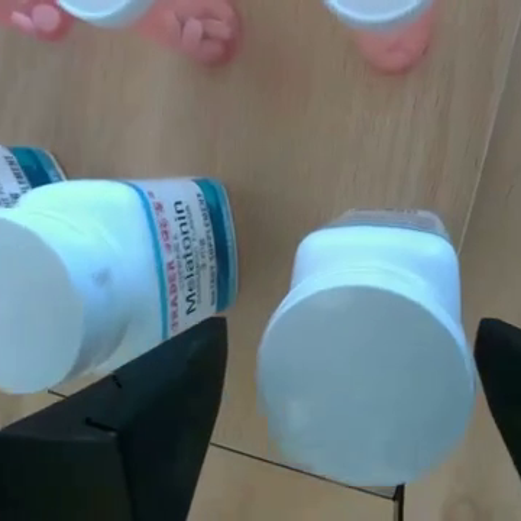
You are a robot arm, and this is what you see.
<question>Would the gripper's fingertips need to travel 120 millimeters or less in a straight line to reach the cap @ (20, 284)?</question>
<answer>Yes</answer>
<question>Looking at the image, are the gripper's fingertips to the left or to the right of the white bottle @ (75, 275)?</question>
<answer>right</answer>
